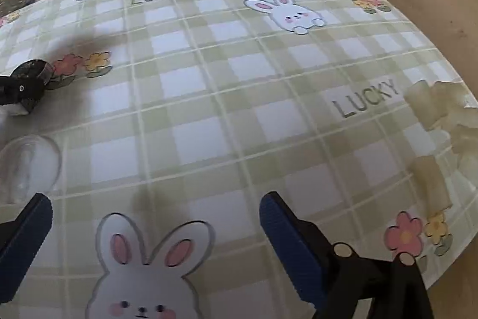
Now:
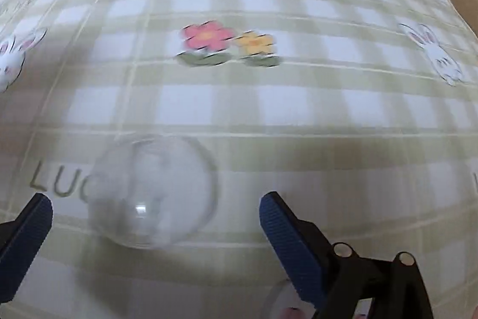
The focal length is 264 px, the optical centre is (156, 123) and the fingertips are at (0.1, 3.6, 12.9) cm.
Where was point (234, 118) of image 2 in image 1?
[72, 117]
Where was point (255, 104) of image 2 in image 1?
[87, 104]
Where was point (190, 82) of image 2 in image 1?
[48, 101]
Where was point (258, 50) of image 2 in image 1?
[97, 65]
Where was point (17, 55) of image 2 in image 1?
out of view
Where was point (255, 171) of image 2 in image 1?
[83, 147]
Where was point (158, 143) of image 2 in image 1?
[29, 144]
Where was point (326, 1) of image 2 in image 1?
[168, 6]
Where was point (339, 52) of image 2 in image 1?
[165, 45]
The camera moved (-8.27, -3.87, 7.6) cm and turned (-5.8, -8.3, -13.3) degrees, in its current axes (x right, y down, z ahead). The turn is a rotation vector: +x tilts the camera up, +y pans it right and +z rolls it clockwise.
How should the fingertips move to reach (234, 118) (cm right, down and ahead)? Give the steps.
Match in image 1: (72, 117)
Lens distortion: small
With the camera's turn undone = (72, 117) rotated by (5.8, 8.3, 13.3) degrees = (118, 77)
Shift in x = 118 - 234 = -116 px
Pixels from centre = 118 - 156 = -38 px
Depth = (focal length * move right - pixels from centre * move ahead) / shift = (264 * (-8.27) - (-38) * 7.6) / (-116) = (-2183.28 - (-288.8)) / (-116) = -1894.48 / (-116) = 16.3 cm
Right of the camera = (x - centre x) * depth / focal length = (234 - 156) * 16.3 / 264 = 4.8 cm
Down from the camera = (y - centre y) * depth / focal length = (118 - 123) * 16.3 / 264 = -0.3 cm
Offset = (right, down, depth) - fingertips = (4.8, -0.3, 16.3) - (0.1, 3.6, 12.9) = (4.7, -3.9, 3.4) cm
If I closed now, would that point be between the fingertips? no
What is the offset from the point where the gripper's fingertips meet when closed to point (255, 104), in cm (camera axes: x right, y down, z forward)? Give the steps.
Match in image 1: (87, 104)
Lens distortion: small
With the camera's turn undone = (87, 104) rotated by (5.8, 8.3, 13.3) degrees = (135, 67)
Shift in x = 135 - 255 = -120 px
Pixels from centre = 135 - 156 = -21 px
Depth = (focal length * move right - pixels from centre * move ahead) / shift = (264 * (-8.27) - (-21) * 7.6) / (-120) = (-2183.28 - (-159.6)) / (-120) = -2023.68 / (-120) = 16.9 cm
Right of the camera: about 6.6 cm
Down from the camera: about -1.3 cm
Offset = (right, down, depth) - fingertips = (6.6, -1.3, 16.9) - (0.1, 3.6, 12.9) = (6.5, -4.9, 4.0) cm
If I closed now, would that point be between the fingertips? no
